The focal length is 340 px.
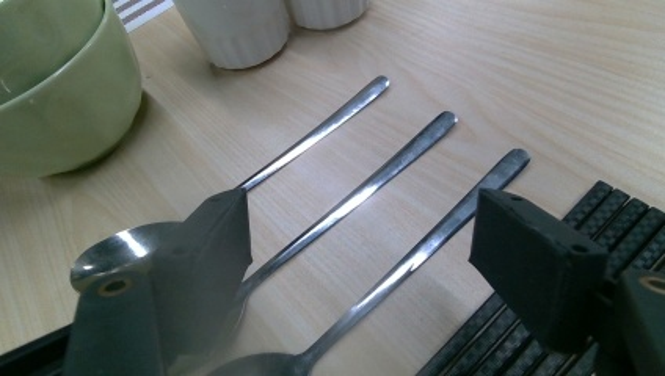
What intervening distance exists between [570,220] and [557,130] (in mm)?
51

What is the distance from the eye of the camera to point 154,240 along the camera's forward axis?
0.158 m

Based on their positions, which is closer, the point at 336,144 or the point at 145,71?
the point at 336,144

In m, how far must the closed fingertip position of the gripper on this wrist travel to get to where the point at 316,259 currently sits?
0.048

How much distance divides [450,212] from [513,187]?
0.031 meters

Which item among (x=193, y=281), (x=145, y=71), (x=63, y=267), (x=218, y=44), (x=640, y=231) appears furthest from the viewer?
(x=145, y=71)

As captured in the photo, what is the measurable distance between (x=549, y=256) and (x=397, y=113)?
5.13 inches

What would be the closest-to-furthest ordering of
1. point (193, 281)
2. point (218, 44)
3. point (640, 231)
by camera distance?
point (193, 281) < point (640, 231) < point (218, 44)

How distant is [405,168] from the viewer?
16.8 centimetres

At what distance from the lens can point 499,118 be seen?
0.175m

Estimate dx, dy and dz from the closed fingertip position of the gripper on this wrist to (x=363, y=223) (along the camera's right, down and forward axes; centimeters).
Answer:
(0.5, 1.0, 4.3)

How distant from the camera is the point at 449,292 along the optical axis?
5.29 inches

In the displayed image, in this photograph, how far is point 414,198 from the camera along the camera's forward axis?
15.8 cm

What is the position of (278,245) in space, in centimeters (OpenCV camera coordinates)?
(-2.5, 2.7, 15.7)

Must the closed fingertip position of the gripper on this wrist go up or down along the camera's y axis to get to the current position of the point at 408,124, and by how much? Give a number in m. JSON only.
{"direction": "up", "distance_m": 0.040}

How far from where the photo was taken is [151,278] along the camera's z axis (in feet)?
0.221

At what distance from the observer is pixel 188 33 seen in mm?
262

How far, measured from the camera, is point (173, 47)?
25.5 centimetres

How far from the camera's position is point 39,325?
0.507 ft

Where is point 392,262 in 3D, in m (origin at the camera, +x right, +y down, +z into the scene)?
(0.026, 0.032, 0.144)

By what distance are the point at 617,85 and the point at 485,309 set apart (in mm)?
141

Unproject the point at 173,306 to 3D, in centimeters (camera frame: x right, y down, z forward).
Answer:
(-3.2, 2.4, 6.9)

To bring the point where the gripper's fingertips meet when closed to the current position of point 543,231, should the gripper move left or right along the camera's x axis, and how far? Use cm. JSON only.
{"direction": "right", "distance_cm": 3.6}

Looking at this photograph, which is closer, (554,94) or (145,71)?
(554,94)

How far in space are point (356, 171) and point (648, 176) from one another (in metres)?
0.127

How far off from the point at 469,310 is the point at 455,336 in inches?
0.47
